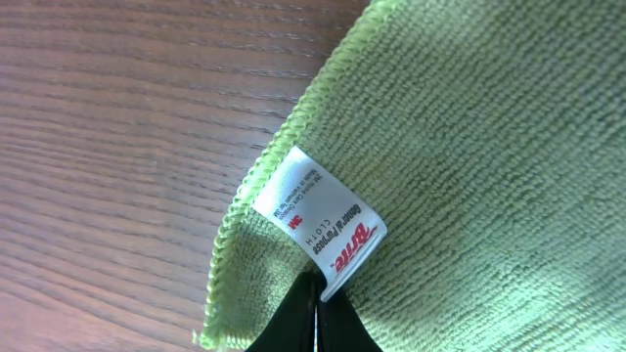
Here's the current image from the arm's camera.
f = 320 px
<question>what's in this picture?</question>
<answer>a green cloth with a white scotch-brite-style label printed in red and black lies on a brown wood-grain surface, with dark gripper tips at the bottom edge.</answer>
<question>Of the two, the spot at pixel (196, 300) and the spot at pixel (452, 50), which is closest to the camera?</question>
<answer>the spot at pixel (452, 50)</answer>
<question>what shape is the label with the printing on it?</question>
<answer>it's roughly rectangular.</answer>
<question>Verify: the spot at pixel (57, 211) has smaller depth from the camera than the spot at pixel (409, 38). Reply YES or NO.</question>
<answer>NO</answer>
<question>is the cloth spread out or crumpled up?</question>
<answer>it's spread out mostly flat on the surface.</answer>
